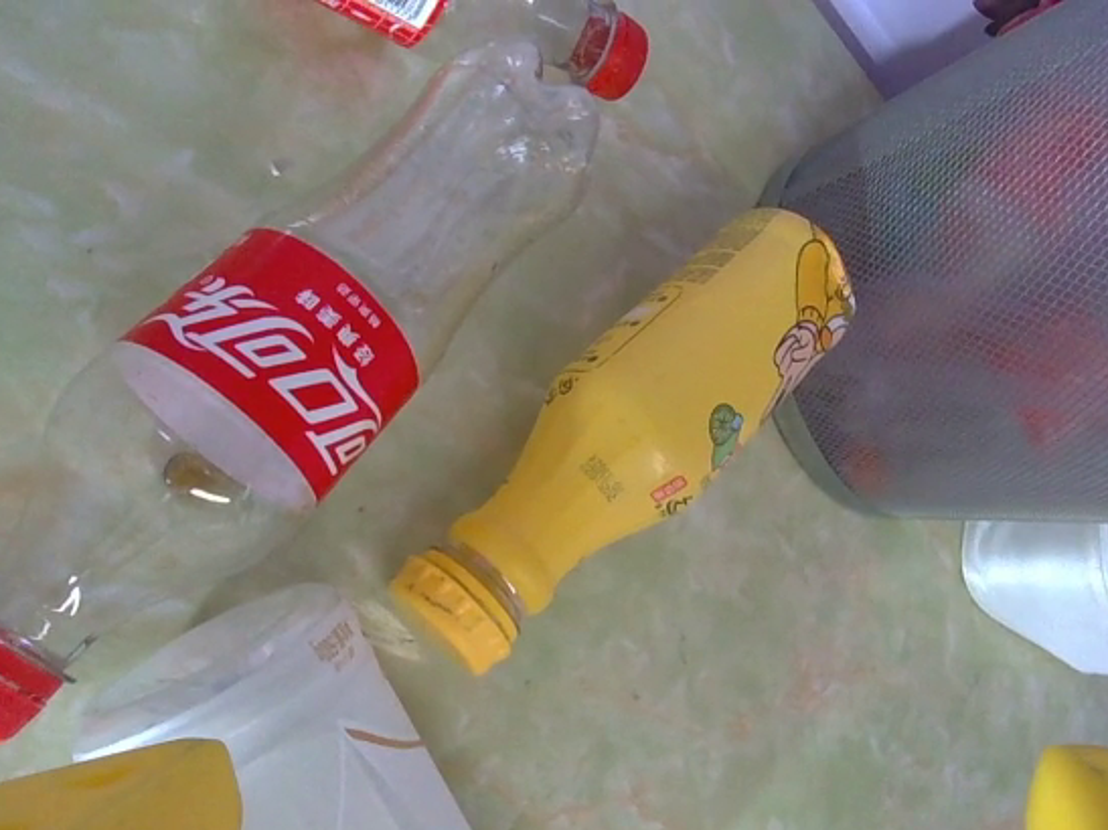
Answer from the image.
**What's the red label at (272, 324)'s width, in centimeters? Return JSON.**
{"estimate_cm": 5.7}

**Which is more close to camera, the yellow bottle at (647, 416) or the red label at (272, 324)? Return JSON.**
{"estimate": "red label"}

